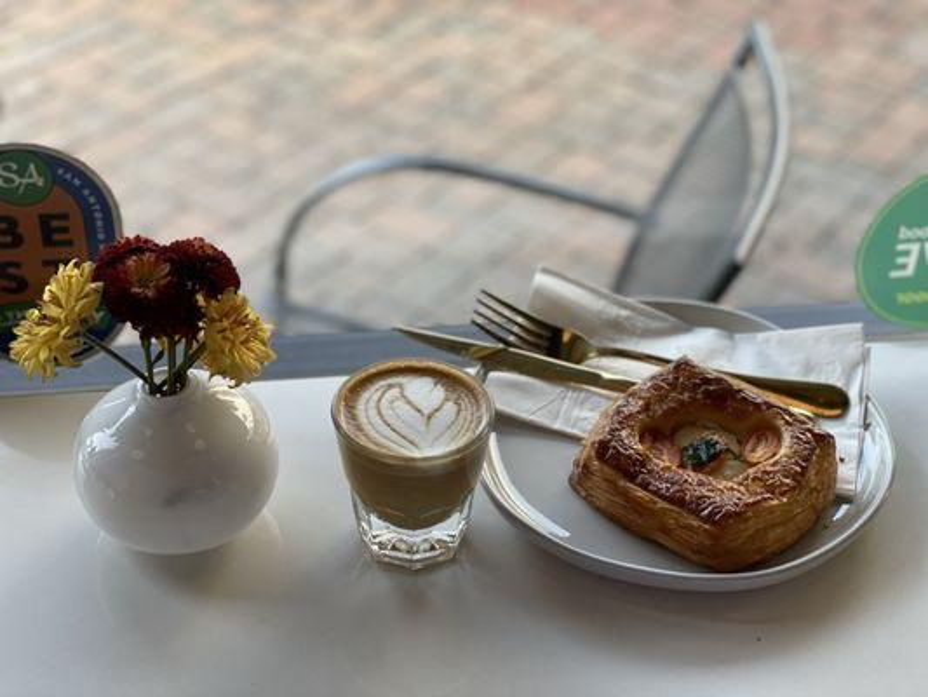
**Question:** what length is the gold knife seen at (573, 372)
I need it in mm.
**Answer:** That's around 219 millimetres.

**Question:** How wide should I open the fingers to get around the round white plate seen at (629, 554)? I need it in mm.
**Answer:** 178 millimetres wide.

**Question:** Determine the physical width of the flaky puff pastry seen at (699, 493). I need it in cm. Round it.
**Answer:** I'd say 11 centimetres.

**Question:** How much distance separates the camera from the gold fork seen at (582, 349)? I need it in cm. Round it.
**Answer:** I'd say 95 centimetres.

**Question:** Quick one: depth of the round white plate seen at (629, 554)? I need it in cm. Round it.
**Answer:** Estimated at 84 centimetres.

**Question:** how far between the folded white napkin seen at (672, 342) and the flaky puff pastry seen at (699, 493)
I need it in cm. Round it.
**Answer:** Just about 14 centimetres.

